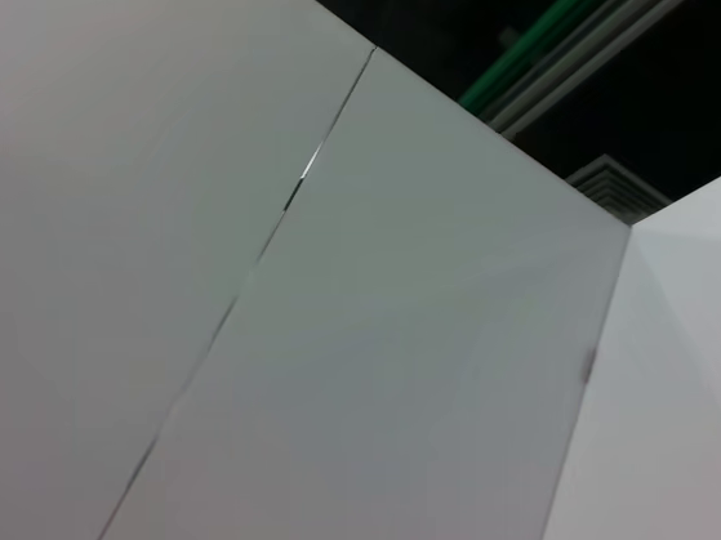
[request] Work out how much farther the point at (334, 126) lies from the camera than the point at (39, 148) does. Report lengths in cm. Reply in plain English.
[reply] Around 11cm, I think.
